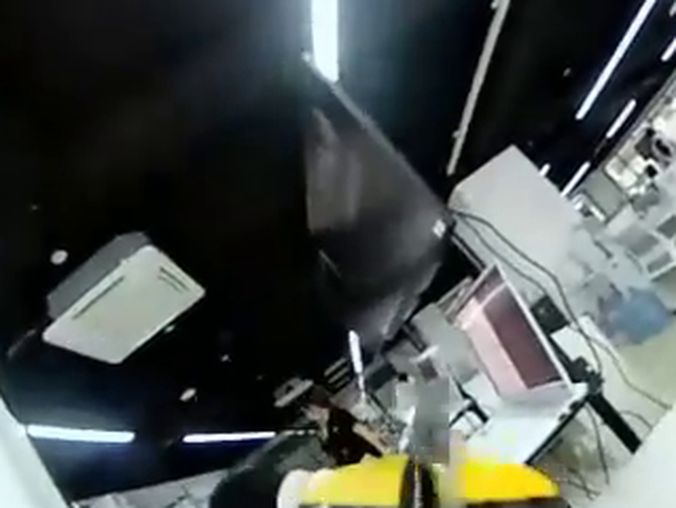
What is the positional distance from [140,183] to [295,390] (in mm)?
3678

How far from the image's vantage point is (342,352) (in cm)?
530.0

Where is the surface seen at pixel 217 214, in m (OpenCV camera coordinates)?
(-0.790, -0.250, 2.809)

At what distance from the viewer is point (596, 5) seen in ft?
10.72

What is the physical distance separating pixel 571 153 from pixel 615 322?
9.243 ft

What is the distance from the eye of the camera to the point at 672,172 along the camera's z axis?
7.788 feet

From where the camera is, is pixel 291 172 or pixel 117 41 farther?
pixel 291 172

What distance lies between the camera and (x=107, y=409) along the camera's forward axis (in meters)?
3.64

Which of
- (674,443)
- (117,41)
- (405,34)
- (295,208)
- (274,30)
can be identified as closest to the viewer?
(674,443)

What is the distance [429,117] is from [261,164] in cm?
161.0

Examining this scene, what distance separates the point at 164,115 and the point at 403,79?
1718 mm

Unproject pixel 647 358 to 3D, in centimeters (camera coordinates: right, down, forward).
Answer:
(222.5, 78.9, 260.9)

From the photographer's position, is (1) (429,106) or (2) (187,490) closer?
(1) (429,106)

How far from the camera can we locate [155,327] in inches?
114.47

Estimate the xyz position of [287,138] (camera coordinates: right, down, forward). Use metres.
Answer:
(-0.324, -0.694, 2.633)

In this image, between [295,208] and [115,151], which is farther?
[295,208]

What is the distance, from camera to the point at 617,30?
3806 mm

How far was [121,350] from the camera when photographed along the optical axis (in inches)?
112.15

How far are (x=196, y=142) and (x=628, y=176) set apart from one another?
4912mm

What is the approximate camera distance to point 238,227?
302.9 centimetres

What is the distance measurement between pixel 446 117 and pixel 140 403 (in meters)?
3.95

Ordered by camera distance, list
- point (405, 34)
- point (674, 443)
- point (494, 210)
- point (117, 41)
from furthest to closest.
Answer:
point (494, 210)
point (405, 34)
point (117, 41)
point (674, 443)

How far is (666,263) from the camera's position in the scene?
2.67 meters
